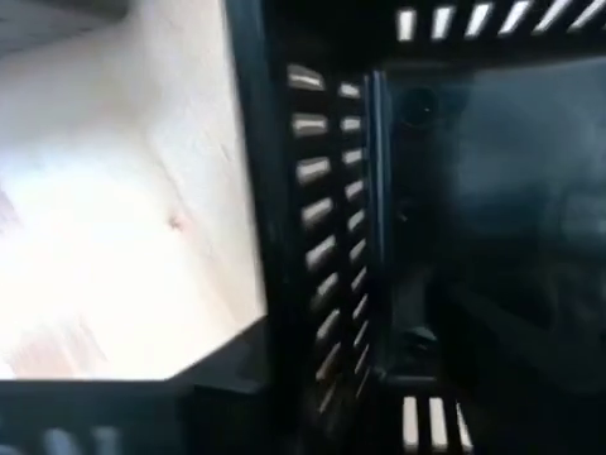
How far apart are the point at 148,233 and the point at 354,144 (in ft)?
0.248

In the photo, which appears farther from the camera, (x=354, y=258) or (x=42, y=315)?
(x=42, y=315)

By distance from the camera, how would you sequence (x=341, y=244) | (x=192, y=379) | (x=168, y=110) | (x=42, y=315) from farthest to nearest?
1. (x=42, y=315)
2. (x=168, y=110)
3. (x=341, y=244)
4. (x=192, y=379)

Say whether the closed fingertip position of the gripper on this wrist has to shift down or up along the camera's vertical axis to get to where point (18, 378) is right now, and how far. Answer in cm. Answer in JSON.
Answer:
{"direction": "down", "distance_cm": 3.7}

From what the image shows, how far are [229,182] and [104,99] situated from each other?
45mm

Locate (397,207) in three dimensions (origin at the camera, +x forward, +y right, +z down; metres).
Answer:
(0.104, 0.024, -0.005)

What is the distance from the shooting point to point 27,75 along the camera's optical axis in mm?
129

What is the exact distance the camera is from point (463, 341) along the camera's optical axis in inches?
3.20

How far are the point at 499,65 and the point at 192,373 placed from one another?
0.298ft

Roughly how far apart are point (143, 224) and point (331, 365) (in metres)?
0.081

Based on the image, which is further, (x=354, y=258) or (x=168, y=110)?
(x=168, y=110)

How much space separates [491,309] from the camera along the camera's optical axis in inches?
3.27

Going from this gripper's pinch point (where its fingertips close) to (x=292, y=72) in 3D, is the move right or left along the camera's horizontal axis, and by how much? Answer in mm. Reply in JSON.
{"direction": "left", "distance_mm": 21}

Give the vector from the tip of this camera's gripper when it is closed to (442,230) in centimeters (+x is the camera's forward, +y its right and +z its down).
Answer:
(-0.5, 1.6, -1.8)

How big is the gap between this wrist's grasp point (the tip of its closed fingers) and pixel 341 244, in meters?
0.030

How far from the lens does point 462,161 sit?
9.8 cm

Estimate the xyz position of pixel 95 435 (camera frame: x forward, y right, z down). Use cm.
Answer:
(3.8, -1.9, 1.9)

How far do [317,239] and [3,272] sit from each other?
13.1 centimetres

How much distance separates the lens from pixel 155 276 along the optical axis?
0.447 ft

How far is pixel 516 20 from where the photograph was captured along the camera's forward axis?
0.279 feet

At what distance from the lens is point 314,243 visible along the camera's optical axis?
72 millimetres

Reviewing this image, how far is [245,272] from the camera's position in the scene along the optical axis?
12.7cm

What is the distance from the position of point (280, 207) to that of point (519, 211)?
0.224ft

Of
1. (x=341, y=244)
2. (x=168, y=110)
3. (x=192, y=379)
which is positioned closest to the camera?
(x=192, y=379)

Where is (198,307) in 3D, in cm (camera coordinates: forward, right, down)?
(13.5, -3.3, 2.6)

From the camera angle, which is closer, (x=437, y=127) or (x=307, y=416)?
(x=307, y=416)

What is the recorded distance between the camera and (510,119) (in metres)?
0.094
